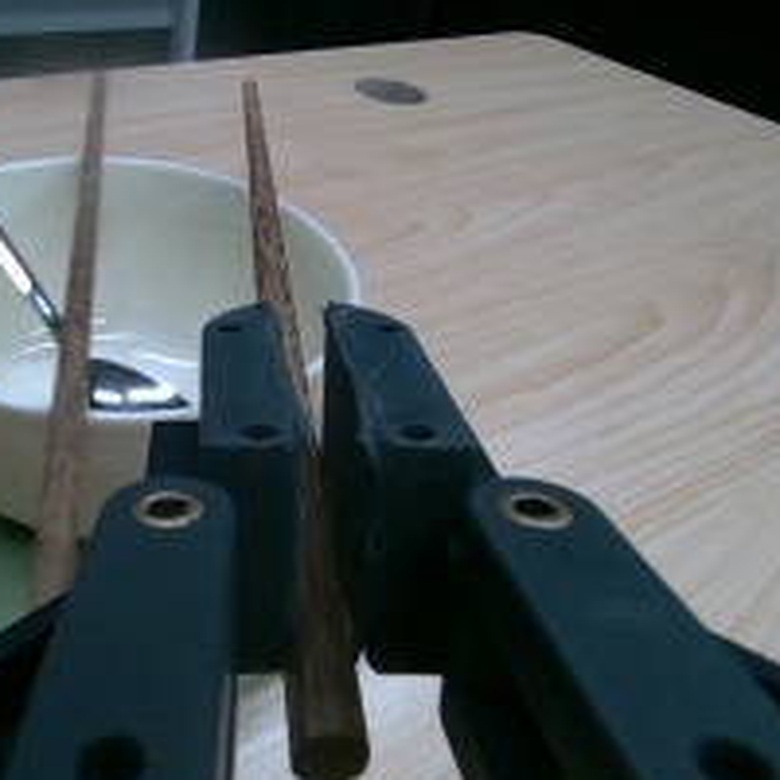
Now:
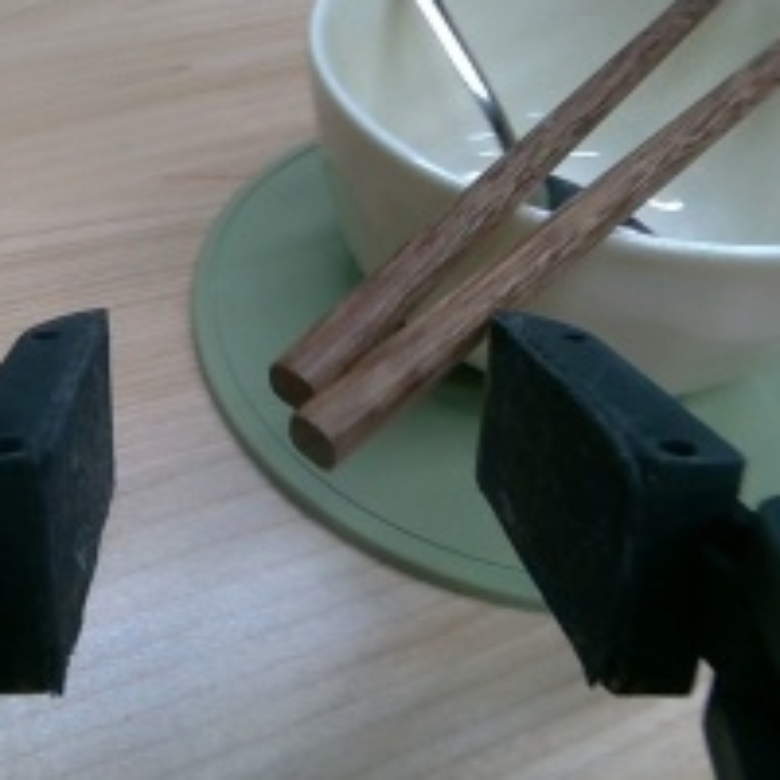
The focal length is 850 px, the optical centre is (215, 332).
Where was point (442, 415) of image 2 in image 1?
[5, 568]
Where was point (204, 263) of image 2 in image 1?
out of view
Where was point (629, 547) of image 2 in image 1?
on the gripper
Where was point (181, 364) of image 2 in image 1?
out of view
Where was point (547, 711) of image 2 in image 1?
out of view
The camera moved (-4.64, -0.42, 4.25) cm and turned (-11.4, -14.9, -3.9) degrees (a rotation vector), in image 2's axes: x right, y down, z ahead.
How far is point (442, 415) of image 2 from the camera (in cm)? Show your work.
Same point in image 1: (5, 568)
Lens distortion: small
With the camera's turn undone = (5, 568) rotated by (11.4, 14.9, 3.9) degrees = (225, 382)
Parallax in x = 225 − 442 = -217 px
Pixels from centre = 225 − 215 = 10 px
Depth = (focal length × move right − pixels from centre × move ahead) ÷ parallax = (850 × (-4.64) − 10 × 4.25) ÷ (-217) = (-3944 − 42.5) ÷ (-217) = -3986.5 ÷ (-217) = 18.4 cm
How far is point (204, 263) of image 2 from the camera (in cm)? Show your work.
Same point in image 1: out of view, so can't triangulate
Depth ≈ 21.4 cm
